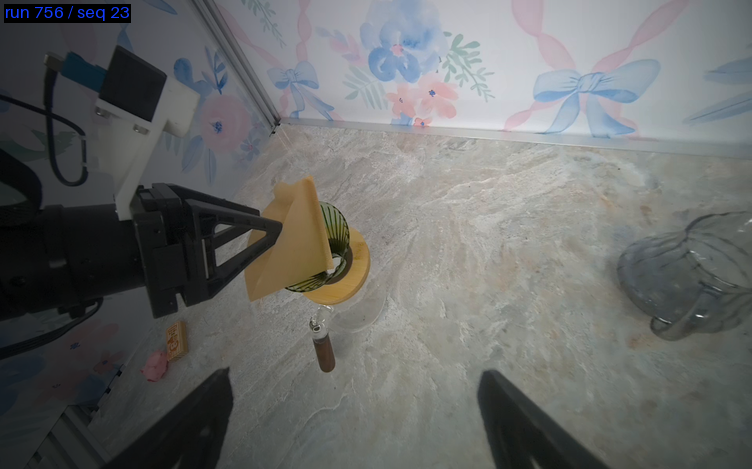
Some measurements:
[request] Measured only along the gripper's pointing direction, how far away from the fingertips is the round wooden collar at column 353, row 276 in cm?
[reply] 19.7 cm
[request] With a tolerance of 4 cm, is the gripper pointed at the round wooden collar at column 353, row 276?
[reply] nope
